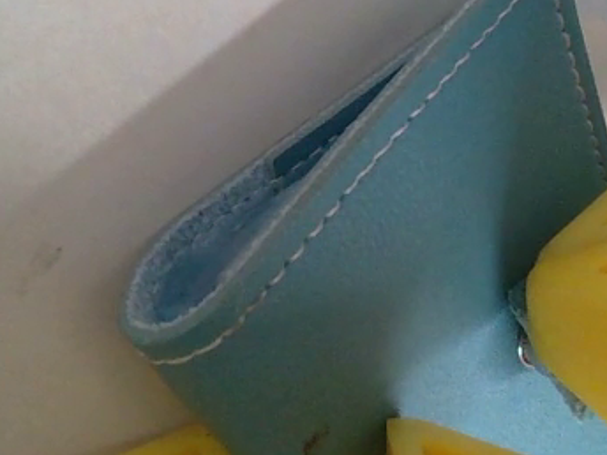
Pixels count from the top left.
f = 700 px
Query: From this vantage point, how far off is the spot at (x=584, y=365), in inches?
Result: The depth is 3 inches.
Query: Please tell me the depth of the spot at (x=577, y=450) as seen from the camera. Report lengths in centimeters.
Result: I'd estimate 12 centimeters.
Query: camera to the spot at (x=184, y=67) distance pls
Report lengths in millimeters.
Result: It's 75 millimeters away.
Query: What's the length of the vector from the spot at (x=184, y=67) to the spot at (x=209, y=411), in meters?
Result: That's roughly 0.04 meters.
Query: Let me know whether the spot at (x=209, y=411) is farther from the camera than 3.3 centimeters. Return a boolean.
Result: True
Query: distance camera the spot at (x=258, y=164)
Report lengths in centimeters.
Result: Approximately 8 centimeters.
